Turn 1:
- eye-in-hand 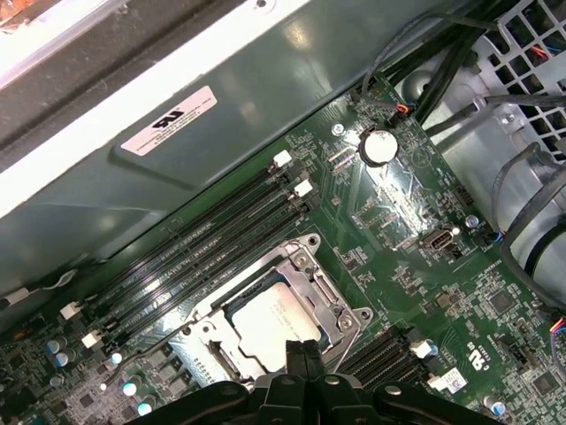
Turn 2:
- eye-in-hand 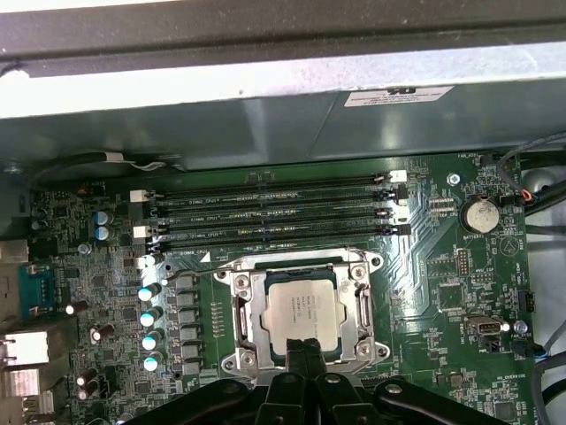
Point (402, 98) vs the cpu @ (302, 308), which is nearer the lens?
Point (402, 98).
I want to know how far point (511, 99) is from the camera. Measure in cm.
Approximately 11.3 cm.
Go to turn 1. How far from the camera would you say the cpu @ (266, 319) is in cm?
Approximately 20.5 cm.
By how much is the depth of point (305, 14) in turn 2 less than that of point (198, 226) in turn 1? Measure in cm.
14.7 cm.
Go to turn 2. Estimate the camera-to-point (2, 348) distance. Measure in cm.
Approximately 18.1 cm.
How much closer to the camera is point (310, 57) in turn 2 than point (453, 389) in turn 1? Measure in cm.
15.1 cm.
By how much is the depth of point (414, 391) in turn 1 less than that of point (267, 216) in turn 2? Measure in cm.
10.8 cm.
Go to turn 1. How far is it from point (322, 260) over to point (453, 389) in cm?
Approximately 11.5 cm.
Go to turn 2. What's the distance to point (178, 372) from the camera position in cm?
Approximately 21.2 cm.
